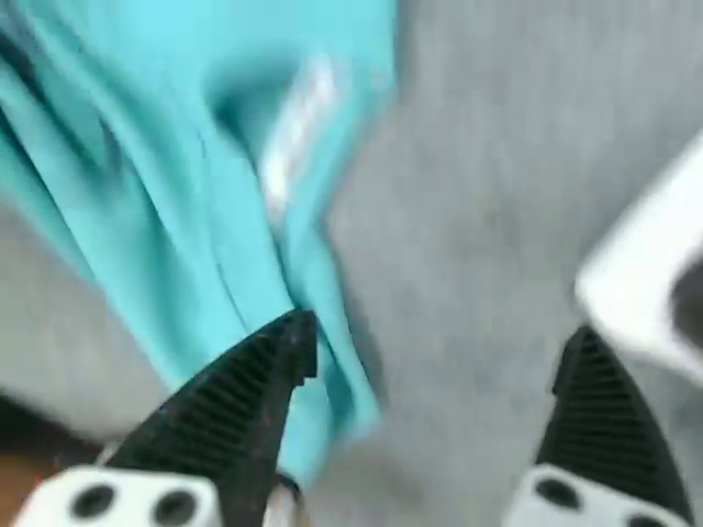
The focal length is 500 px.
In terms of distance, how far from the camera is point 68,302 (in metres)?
0.208

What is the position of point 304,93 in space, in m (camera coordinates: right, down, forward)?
(-0.013, -0.052, 0.158)

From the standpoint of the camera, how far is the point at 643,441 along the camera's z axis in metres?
0.085

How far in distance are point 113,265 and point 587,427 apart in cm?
17.4

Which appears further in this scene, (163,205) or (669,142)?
(163,205)

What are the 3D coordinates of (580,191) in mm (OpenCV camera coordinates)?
(79, -22, 169)

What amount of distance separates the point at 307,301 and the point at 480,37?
11.2 cm

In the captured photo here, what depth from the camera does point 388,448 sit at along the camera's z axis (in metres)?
0.242

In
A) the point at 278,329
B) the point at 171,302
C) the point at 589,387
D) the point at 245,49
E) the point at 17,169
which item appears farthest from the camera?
the point at 171,302

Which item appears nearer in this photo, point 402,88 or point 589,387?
point 589,387

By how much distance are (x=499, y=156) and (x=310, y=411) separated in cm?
14.1

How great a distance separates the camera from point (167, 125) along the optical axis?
16.5 cm

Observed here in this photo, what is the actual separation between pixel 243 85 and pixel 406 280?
9.1cm

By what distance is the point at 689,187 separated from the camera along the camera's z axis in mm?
155

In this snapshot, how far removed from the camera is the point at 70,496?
71mm

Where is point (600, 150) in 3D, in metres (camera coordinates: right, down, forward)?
(0.082, -0.034, 0.161)

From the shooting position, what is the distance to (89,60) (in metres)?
0.158

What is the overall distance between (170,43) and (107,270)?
94 millimetres

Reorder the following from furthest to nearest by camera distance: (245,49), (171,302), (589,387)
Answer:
1. (171,302)
2. (245,49)
3. (589,387)

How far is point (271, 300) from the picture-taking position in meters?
0.201

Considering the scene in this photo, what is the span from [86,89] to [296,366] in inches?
4.54

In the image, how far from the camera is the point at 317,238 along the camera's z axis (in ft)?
0.607

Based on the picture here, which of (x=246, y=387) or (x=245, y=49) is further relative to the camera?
(x=245, y=49)
